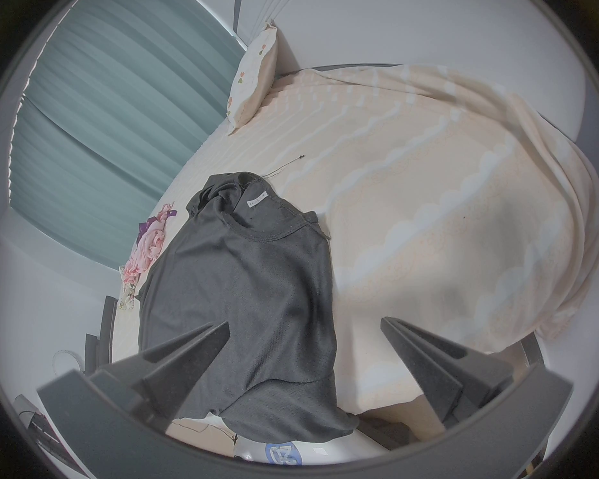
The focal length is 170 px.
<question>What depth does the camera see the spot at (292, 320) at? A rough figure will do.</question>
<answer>Somewhere near 13 centimetres.</answer>
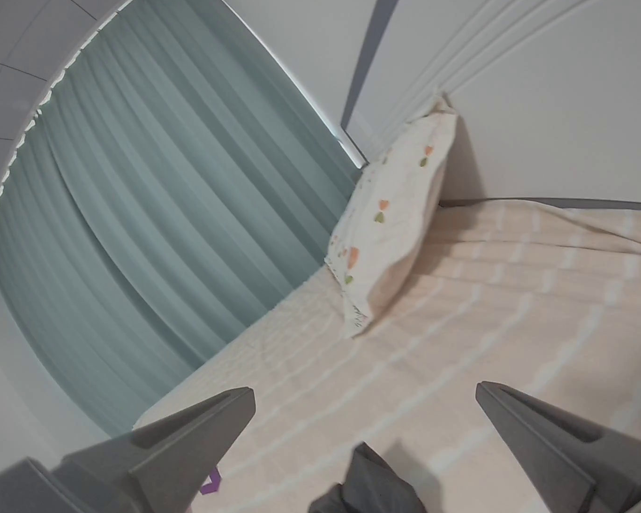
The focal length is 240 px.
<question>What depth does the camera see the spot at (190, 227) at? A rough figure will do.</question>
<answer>Somewhere near 137 centimetres.</answer>
